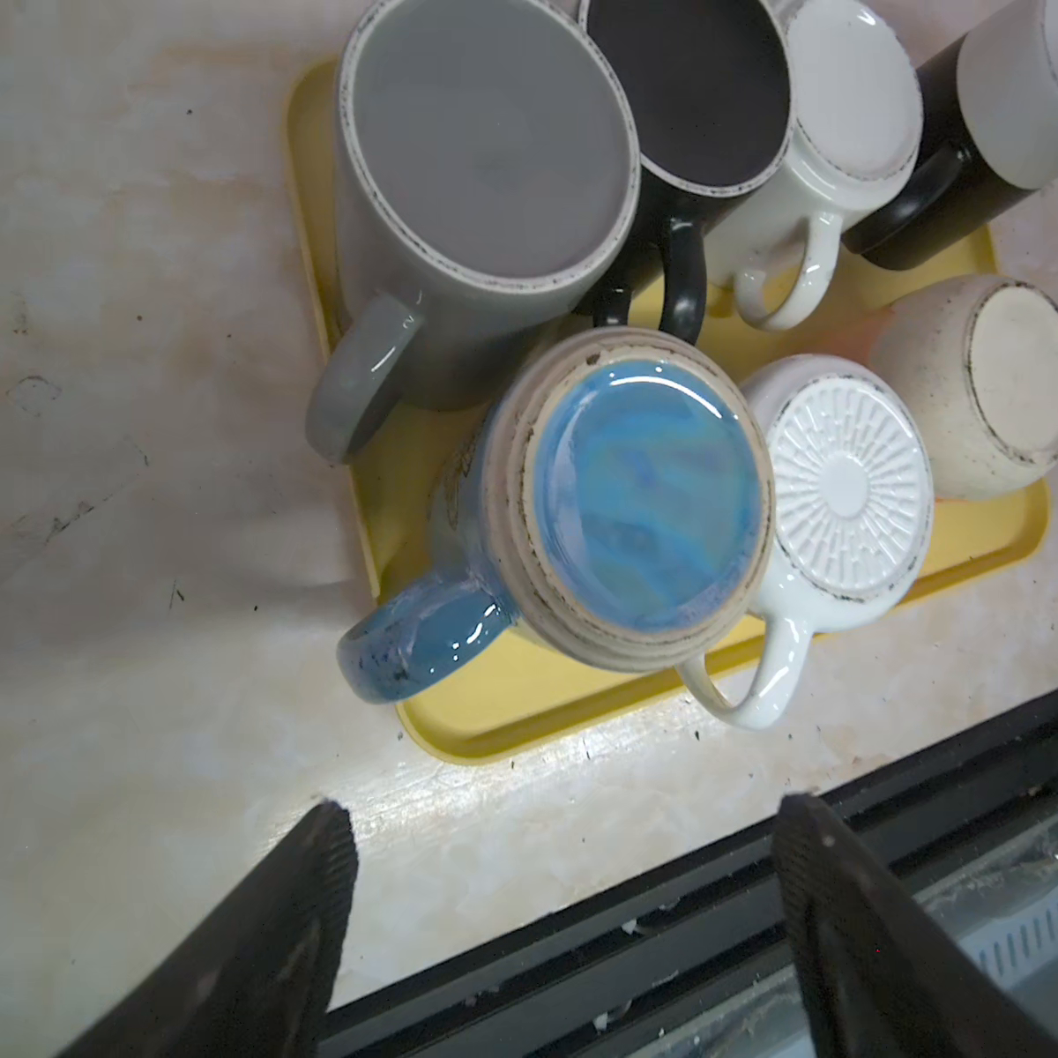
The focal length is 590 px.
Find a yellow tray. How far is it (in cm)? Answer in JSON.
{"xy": [524, 696], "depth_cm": 25.0}
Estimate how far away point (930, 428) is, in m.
0.230
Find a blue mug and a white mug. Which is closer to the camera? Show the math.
Blue mug: at (599, 519), depth ≈ 14.5 cm
White mug: at (853, 475), depth ≈ 20.7 cm
Compare the depths: 14.5 < 20.7
Closer: blue mug
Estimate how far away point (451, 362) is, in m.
0.183
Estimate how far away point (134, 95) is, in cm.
22.1
